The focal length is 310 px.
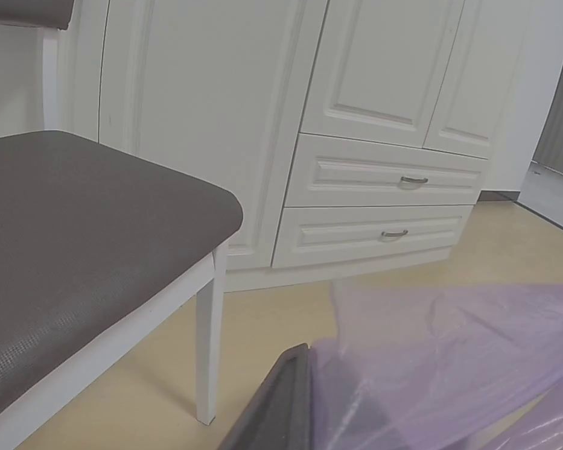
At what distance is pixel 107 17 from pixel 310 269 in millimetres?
775

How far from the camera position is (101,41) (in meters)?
0.436

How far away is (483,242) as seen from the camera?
140.9 centimetres

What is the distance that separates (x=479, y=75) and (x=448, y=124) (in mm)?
190

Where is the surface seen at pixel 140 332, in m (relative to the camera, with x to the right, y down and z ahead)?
(-0.119, 0.092, 0.250)

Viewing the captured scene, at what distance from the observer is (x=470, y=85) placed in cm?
76.6

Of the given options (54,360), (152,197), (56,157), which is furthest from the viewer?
(56,157)

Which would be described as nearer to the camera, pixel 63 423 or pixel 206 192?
pixel 206 192

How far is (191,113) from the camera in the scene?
561 millimetres

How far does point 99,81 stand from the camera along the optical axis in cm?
47.0

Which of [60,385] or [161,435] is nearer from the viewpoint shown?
[60,385]

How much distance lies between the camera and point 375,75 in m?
0.648

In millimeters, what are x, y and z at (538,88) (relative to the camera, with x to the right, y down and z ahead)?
(1896, -980, 1718)

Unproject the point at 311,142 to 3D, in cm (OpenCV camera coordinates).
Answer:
(6.6, -18.4, 68.2)

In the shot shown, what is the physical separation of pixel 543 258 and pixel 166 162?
1.821m

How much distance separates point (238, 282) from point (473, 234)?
1.284m

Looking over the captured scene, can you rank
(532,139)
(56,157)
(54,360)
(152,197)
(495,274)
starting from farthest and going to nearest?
1. (532,139)
2. (495,274)
3. (56,157)
4. (152,197)
5. (54,360)

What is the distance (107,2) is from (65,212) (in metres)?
0.405

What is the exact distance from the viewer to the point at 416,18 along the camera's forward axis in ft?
1.979

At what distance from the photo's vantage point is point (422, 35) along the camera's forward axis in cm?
63.3

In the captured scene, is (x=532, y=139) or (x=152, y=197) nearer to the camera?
(x=152, y=197)

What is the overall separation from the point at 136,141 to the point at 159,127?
0.163ft

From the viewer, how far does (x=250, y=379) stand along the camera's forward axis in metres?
0.616
